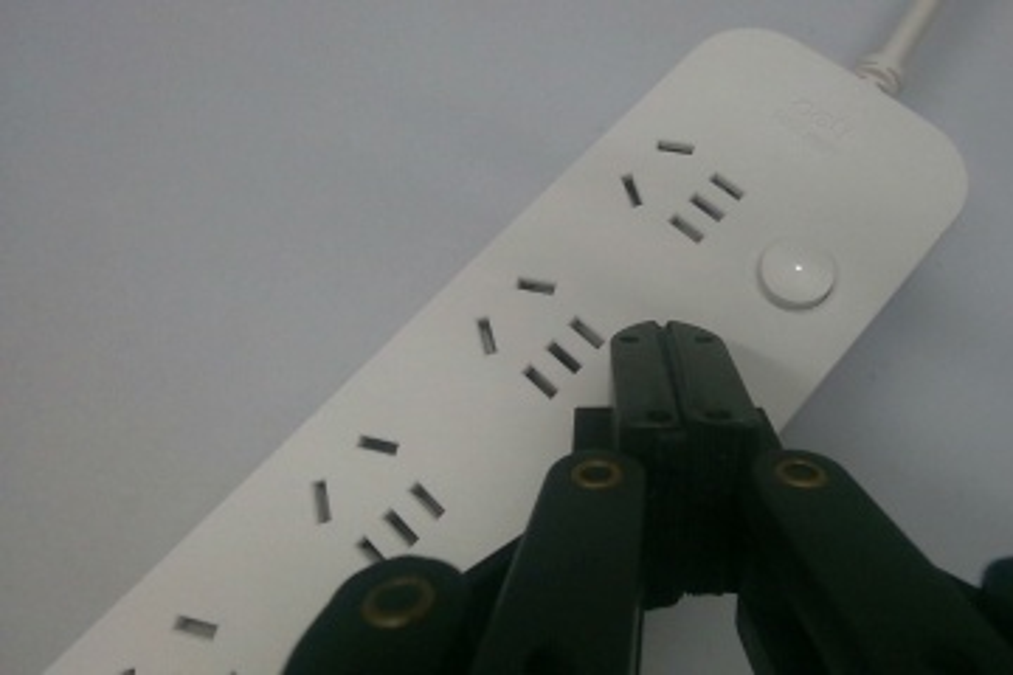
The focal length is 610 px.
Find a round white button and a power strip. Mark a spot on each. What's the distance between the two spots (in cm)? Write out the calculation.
Round white button: pixel (797, 265), depth ~ 11.6 cm
Power strip: pixel (744, 217), depth ~ 12.1 cm
Gap in the image plane ~ 1.3 cm
Depth gap = 12.1 - 11.6 = 0.5 cm
Total distance = sqrt(gap in the image plane**2 + depth gap**2) = sqrt(1.3**2 + 0.5**2) = 1.4 cm
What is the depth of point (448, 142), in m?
0.170
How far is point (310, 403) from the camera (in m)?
0.148
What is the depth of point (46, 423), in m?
0.151
